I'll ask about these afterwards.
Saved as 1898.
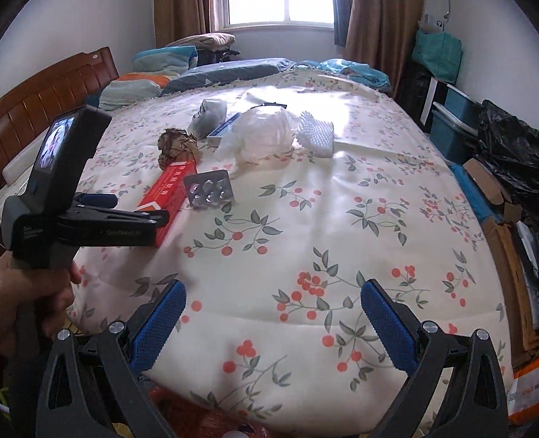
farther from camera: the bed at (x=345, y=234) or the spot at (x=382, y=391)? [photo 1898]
The bed at (x=345, y=234)
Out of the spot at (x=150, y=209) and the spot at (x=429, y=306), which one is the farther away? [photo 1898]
The spot at (x=150, y=209)
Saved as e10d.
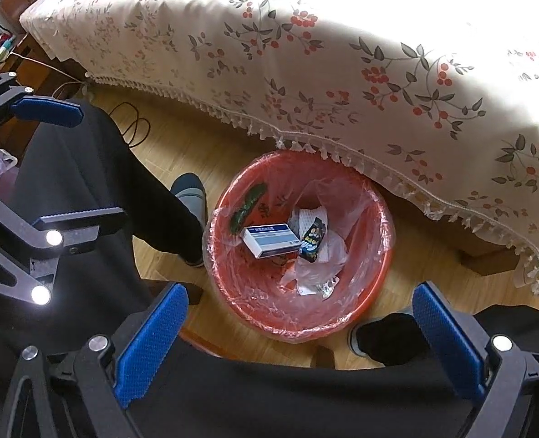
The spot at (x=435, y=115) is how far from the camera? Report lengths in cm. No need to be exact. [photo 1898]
104 centimetres
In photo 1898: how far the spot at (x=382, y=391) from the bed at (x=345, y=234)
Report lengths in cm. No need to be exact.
17 centimetres
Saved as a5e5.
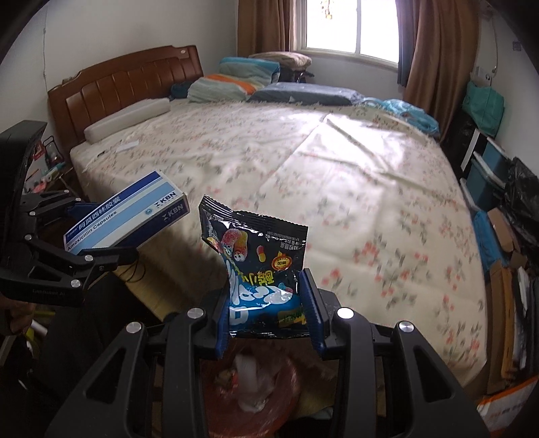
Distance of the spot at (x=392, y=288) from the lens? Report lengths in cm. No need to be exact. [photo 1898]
18 centimetres
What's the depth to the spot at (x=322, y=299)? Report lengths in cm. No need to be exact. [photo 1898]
18 centimetres
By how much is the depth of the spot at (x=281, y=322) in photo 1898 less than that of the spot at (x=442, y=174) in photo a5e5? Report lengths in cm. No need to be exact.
33 centimetres
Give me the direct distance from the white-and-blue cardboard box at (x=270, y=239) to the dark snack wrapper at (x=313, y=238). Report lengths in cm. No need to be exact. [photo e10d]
9 centimetres
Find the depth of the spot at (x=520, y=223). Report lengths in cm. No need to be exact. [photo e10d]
26 centimetres
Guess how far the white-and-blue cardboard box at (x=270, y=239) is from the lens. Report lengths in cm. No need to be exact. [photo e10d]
58 centimetres
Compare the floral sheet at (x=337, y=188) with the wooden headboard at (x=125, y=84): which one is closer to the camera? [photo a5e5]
The floral sheet
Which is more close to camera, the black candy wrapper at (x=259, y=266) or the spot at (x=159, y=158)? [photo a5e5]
The black candy wrapper at (x=259, y=266)
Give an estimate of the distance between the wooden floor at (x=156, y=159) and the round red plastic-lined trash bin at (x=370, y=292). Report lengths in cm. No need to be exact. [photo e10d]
79 centimetres
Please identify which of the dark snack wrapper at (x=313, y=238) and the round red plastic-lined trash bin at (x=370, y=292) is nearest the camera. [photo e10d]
The round red plastic-lined trash bin
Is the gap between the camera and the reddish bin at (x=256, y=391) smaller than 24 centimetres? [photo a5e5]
No
